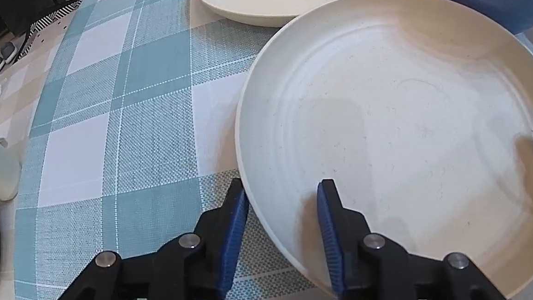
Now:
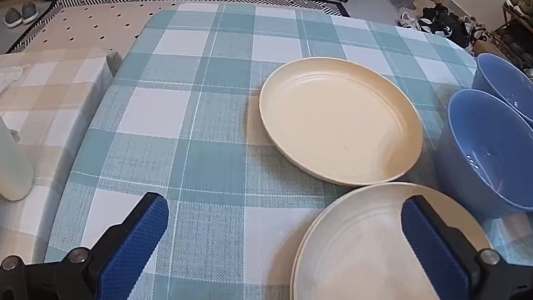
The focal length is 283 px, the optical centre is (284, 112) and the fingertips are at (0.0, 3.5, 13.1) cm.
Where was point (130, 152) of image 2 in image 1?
[78, 86]
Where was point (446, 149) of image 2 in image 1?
out of view
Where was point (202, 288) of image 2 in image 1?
[151, 197]
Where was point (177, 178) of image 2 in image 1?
[120, 87]
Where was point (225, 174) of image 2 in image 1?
[170, 64]
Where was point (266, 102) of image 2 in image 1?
out of view
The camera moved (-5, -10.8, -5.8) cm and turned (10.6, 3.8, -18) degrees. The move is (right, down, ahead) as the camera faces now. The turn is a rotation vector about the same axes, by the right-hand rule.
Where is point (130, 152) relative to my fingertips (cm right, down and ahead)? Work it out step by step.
In image 1: (78, 86)
Lens distortion: too large to triangulate
Depth ~ 31.4 cm
Right of the camera ~ -19.2 cm
Down from the camera ~ 5.0 cm
From the fingertips = (right, down, depth) - fingertips = (-19.2, 5.0, 31.4) - (0.0, 3.5, 13.1) = (-19.2, 1.5, 18.3) cm
Would the fingertips close on that exact spot? no
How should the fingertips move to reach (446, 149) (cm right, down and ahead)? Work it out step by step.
In image 1: out of view, so can't triangulate
Depth ~ 29.9 cm
Right of the camera ~ 19.5 cm
Down from the camera ~ 4.4 cm
From the fingertips = (right, down, depth) - fingertips = (19.5, 4.4, 29.9) - (0.0, 3.5, 13.1) = (19.5, 0.9, 16.8) cm
Would the fingertips close on that exact spot? no
